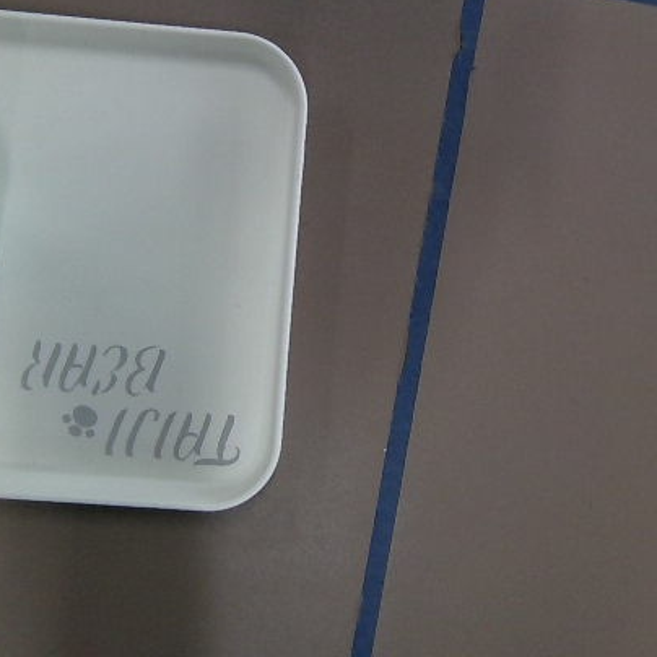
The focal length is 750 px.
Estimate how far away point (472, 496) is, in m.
0.370
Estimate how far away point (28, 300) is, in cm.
35.3
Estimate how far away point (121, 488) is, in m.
0.356
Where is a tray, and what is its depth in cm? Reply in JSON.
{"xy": [111, 371], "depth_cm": 35.6}
